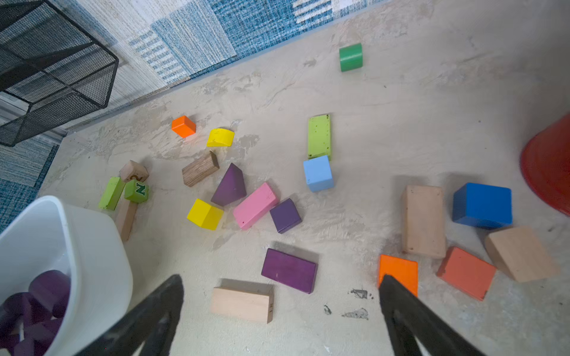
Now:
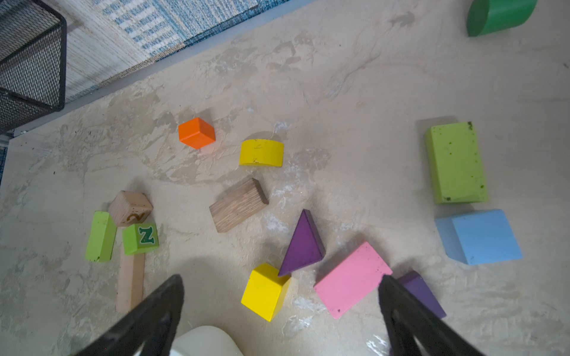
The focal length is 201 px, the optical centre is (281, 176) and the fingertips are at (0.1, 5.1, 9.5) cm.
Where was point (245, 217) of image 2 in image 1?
[203, 175]
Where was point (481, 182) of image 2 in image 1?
[328, 145]
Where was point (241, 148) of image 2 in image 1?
[209, 136]
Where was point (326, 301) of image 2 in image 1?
[237, 218]
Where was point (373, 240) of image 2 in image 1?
[274, 185]
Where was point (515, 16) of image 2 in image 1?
[355, 61]
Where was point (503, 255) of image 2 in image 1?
[323, 177]
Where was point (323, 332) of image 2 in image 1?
[236, 243]
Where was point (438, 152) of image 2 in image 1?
[310, 131]
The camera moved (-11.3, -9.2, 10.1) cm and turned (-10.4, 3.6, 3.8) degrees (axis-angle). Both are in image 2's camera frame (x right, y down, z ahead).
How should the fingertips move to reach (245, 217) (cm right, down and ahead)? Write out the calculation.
Match in image 1: (203, 175)
Lens distortion: small
With the camera's turn undone = (203, 175) rotated by (10.4, -3.6, -3.8) degrees = (186, 143)
Disparity in y = 143 − 217 = -74 px
Pixels from centre = 143 − 176 = -33 px
Depth = (focal length × move down − pixels from centre × move ahead) / disparity = (201 × (-9.2) − (-33) × 10.1) / (-74) = (-1849.2 − (-333.3)) / (-74) = -1515.9 / (-74) = 20.5 cm
Right of the camera ≈ -3.8 cm
Down from the camera ≈ 3.9 cm
Offset = (right, down, depth) − fingertips = (-3.8, 3.9, 20.5) − (0.1, 5.1, 9.5) = (-3.9, -1.2, 11.0) cm
Would closing now pinch that exact spot? no
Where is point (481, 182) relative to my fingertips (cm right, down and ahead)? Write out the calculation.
Match in image 1: (328, 145)
Lens distortion: small
With the camera's turn undone = (328, 145) rotated by (10.4, -3.6, -3.8) degrees = (313, 104)
Disparity in x = 313 − 481 = -168 px
Pixels from centre = 313 − 281 = 32 px
Depth = (focal length × move right − pixels from centre × move ahead) / disparity = (201 × (-11.3) − 32 × 10.1) / (-168) = (-2271.3 − 323.2) / (-168) = -2594.5 / (-168) = 15.4 cm
Right of the camera = (x − centre x) × depth / focal length = (481 − 281) × 15.4 / 201 = 15.3 cm
Down from the camera = (y − centre y) × depth / focal length = (182 − 176) × 15.4 / 201 = 0.5 cm
Offset = (right, down, depth) − fingertips = (15.3, 0.5, 15.4) − (0.1, 5.1, 9.5) = (15.2, -4.6, 5.9) cm
Would closing now pinch that exact spot? no
